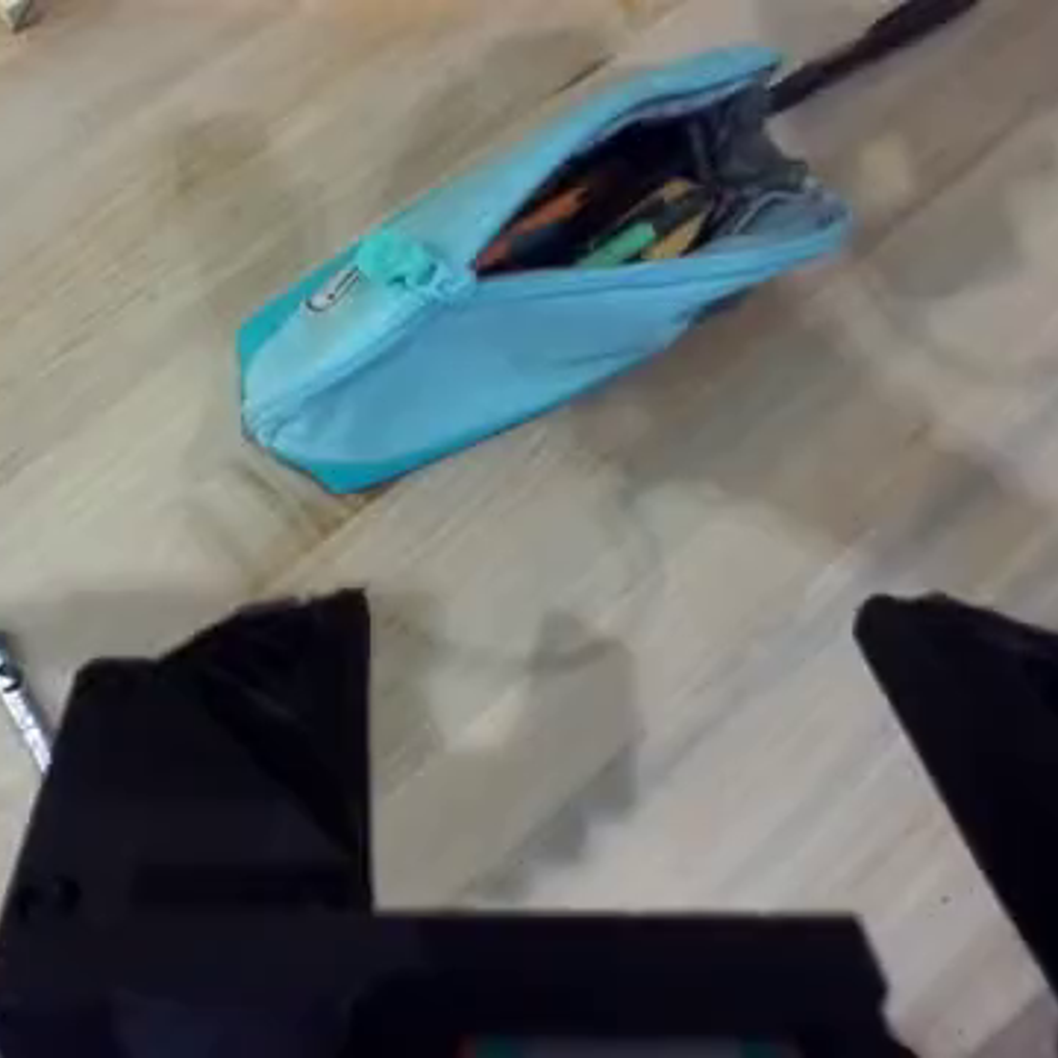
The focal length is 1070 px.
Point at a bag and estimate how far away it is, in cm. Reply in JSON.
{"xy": [533, 280], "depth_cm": 34.0}
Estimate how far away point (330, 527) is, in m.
0.417
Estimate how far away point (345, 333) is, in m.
0.346
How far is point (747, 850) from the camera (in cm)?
42.4
